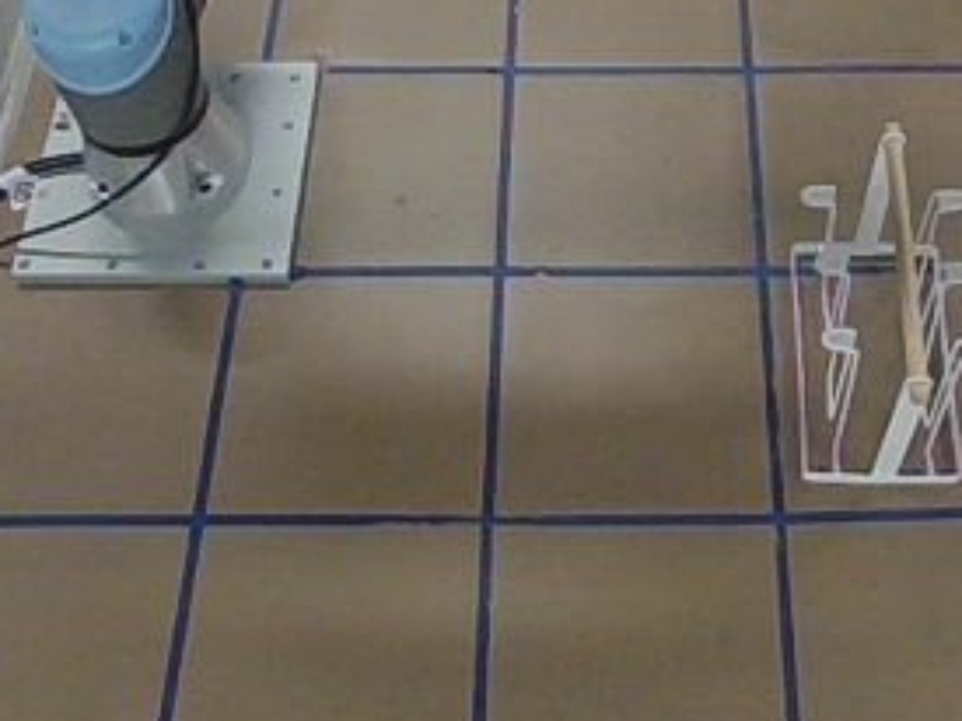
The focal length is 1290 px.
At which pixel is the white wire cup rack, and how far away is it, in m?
(879, 372), 1.112 m
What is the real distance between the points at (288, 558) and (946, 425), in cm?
55.7
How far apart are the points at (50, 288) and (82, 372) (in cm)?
10.1
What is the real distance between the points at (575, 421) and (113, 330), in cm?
42.4
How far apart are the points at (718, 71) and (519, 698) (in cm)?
64.8
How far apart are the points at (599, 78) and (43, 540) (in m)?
0.663
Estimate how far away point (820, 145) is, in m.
1.250
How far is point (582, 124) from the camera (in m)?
1.263
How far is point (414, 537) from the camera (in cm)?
105.4
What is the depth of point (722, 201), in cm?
121.9
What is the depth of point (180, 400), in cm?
111.8
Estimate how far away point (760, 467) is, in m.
1.081
